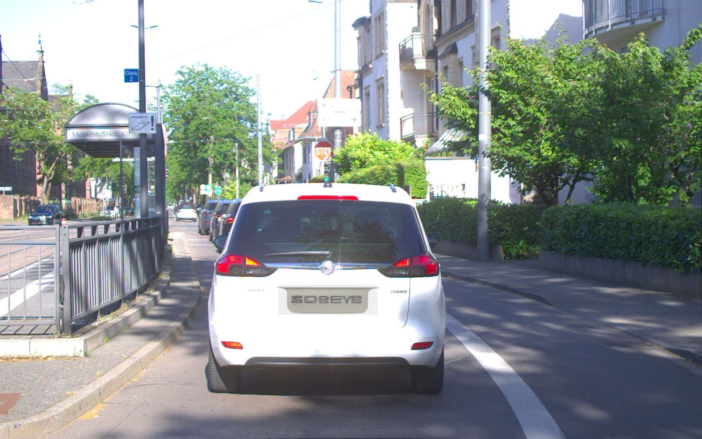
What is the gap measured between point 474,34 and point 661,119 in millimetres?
31524

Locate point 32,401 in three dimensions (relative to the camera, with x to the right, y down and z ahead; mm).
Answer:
(-2213, 1296, 8779)

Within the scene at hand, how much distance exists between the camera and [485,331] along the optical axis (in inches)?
573

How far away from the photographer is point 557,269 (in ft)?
79.6

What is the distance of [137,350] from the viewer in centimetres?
1154

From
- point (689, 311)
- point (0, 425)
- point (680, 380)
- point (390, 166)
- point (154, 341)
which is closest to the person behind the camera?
point (0, 425)

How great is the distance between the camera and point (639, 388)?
1027cm

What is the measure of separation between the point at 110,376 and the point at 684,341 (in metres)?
6.54

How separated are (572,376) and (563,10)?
3391 centimetres

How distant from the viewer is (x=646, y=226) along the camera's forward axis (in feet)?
63.4

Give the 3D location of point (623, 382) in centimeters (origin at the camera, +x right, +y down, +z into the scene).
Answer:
(238, 143, 1083)

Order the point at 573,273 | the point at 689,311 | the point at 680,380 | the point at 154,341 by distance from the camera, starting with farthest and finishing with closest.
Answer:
the point at 573,273
the point at 689,311
the point at 154,341
the point at 680,380

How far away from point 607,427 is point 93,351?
4.55m

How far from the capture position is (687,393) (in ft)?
33.0

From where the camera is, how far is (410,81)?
6038cm

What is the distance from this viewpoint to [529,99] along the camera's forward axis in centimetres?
2810

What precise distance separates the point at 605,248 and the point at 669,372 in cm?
1009

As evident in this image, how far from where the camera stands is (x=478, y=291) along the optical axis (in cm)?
2082

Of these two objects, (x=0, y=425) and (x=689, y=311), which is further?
(x=689, y=311)

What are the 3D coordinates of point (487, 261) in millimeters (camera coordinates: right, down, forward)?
(3137, 1037, 28397)

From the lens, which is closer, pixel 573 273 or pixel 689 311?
pixel 689 311

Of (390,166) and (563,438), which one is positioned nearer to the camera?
(563,438)

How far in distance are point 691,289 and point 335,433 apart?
1088 cm
